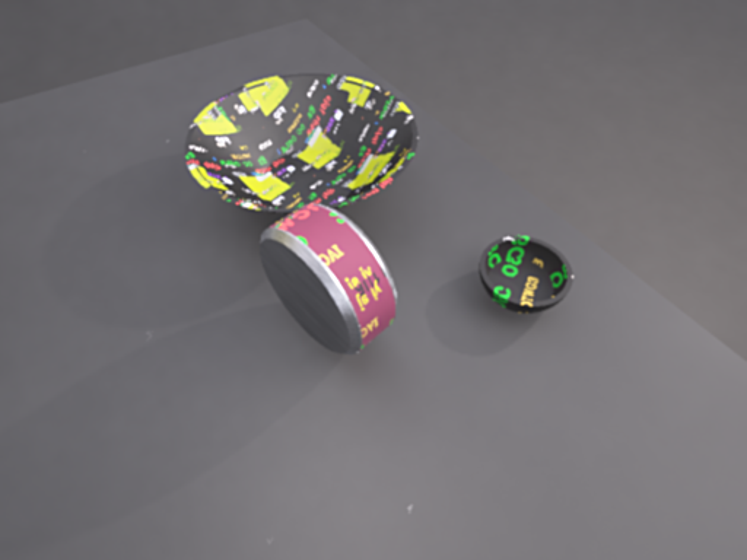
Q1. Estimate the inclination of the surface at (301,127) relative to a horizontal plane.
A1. Approx. 44°

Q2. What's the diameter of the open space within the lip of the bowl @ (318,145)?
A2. Approx. 16.3 centimeters

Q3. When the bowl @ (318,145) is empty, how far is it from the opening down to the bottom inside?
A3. Approx. 4.3 centimeters

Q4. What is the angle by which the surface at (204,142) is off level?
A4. Approx. 46°

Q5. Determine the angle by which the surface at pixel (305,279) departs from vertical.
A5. Approx. 0°

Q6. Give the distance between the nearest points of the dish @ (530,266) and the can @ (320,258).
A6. Approx. 6.8 centimeters

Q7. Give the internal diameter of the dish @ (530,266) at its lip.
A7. Approx. 5.2 centimeters

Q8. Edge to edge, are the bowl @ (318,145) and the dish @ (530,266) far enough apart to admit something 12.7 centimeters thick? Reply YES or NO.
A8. NO

